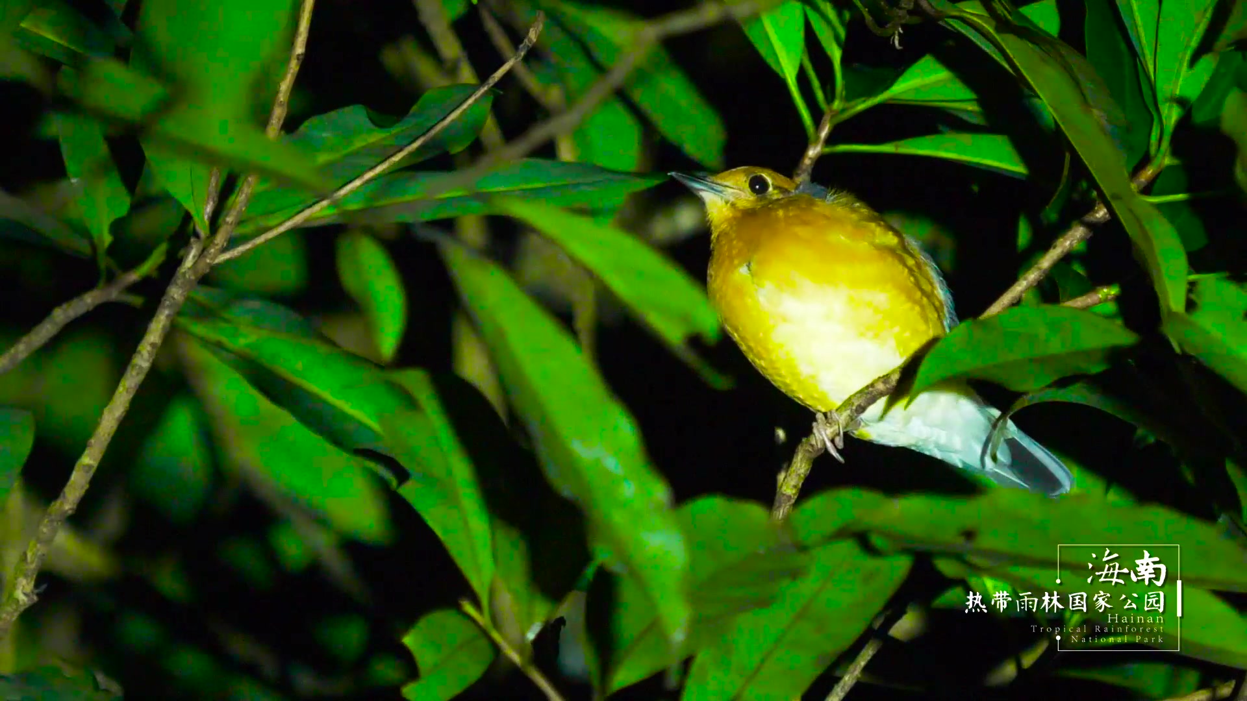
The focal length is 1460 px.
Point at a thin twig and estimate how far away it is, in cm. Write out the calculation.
Location: (391, 158)
Edges: (217, 262), (544, 20)
Apparent span = √((544 − 217)² + (262 − 20)²) = 407 px
Real span ≈ 14.5 cm
Depth = focal length × real span / apparent span = 1460 × 14.5 / 407 = 52.0 cm
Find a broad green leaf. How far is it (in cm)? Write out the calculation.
Location: (459, 200)
Edges: (238, 226), (661, 177)
Apparent span = √((661 − 238)² + (226 − 177)²) = 426 px
Real span ≈ 17.1 cm
Depth = focal length × real span / apparent span = 1460 × 17.1 / 426 = 58.6 cm
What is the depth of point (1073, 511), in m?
0.511
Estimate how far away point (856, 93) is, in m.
0.684
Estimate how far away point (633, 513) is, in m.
0.414
